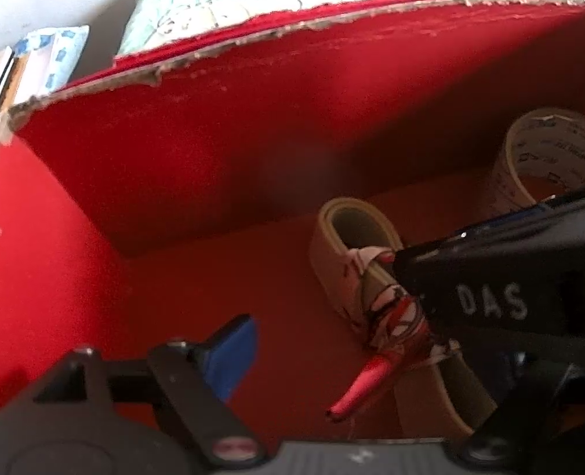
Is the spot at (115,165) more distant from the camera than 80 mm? yes
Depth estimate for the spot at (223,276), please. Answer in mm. It's 234 mm away.
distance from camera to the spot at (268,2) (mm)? Estimated at 370 mm.
